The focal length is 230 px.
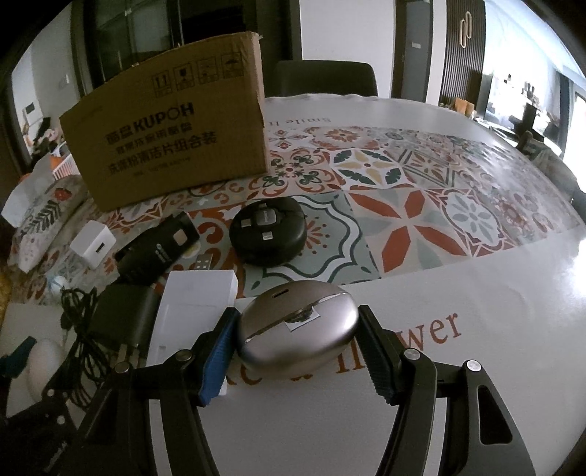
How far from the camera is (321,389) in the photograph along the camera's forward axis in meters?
0.10

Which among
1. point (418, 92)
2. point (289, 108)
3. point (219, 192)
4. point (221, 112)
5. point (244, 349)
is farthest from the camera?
point (418, 92)

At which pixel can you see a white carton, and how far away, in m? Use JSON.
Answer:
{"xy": [196, 304], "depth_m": 0.119}

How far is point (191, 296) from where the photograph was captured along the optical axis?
12.3cm

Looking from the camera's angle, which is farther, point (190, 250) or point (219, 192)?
point (219, 192)

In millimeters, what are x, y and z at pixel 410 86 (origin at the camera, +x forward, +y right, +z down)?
(2241, 1612, -2332)

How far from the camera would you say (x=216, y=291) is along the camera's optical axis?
0.410 feet

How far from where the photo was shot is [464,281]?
13.7 cm

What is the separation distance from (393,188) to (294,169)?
10.8 cm

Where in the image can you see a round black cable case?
[269, 231]

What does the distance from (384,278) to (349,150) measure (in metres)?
0.19

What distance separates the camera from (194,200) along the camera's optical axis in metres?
0.21

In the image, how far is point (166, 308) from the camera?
0.385 feet

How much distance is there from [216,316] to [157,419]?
0.261 feet

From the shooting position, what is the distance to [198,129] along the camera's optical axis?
170 millimetres

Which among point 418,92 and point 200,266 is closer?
point 200,266

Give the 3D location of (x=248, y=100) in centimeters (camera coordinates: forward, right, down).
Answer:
(15.9, -4.1, -13.0)

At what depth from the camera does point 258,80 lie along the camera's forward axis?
0.15 metres

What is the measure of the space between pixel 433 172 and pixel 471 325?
202 millimetres

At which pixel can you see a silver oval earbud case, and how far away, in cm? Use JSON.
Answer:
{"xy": [299, 328], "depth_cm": 9.2}
